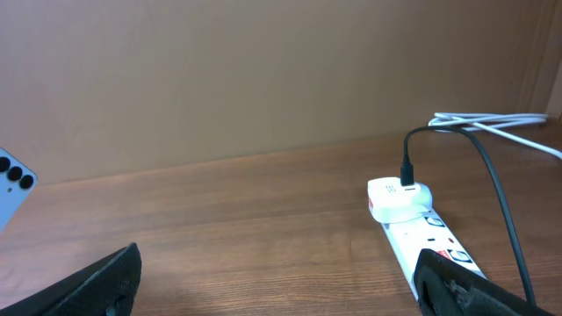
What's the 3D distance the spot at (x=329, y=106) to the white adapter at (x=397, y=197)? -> They're about 31.1cm apart.
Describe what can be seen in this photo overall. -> A brown wooden surface with a plain panel behind it holds a white device with a black cable plugged into its top. A bundle of white cord lies behind it on the right. Dark gripper fingers show at the bottom edge, and part of a pale object with dark round holes is at the left edge.
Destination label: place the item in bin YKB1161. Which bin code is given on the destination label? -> YKB1161
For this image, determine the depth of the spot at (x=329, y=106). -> About 59.3cm from the camera.
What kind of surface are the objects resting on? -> A brown wooden surface
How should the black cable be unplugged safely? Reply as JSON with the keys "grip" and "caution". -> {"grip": "hold the plug end, not the cord", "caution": "steady the white device and pull straight out gently"}
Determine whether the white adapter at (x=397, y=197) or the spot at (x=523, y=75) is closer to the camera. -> Closer: the white adapter at (x=397, y=197)
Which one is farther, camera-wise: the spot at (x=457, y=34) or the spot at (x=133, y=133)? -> The spot at (x=133, y=133) is farther.
